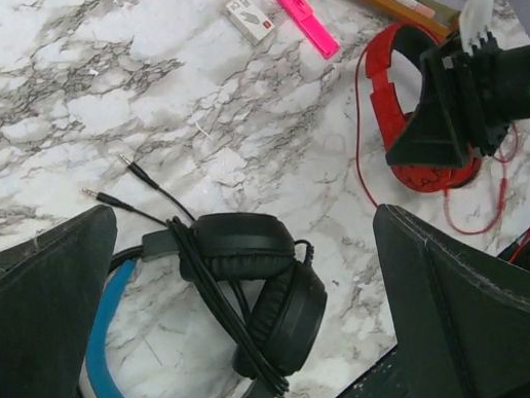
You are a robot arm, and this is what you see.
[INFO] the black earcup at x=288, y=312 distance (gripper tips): 8.6 in
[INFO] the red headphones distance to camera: 19.1 in
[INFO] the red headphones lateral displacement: right: 6.3 in
